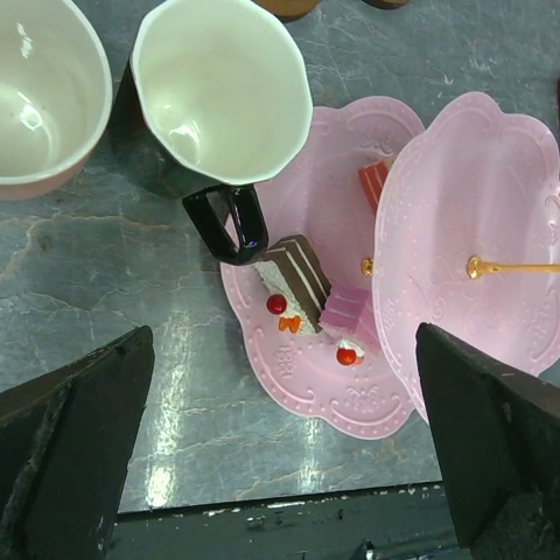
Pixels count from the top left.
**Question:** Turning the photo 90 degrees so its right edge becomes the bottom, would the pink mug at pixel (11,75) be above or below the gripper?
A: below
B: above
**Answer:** B: above

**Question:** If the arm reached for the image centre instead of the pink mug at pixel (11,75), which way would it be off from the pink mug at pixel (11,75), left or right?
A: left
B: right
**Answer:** B: right

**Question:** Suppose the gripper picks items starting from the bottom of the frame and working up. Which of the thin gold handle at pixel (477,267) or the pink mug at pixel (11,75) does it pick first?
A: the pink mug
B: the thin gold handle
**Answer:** B: the thin gold handle

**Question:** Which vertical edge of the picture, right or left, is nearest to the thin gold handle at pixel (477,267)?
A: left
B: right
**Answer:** B: right

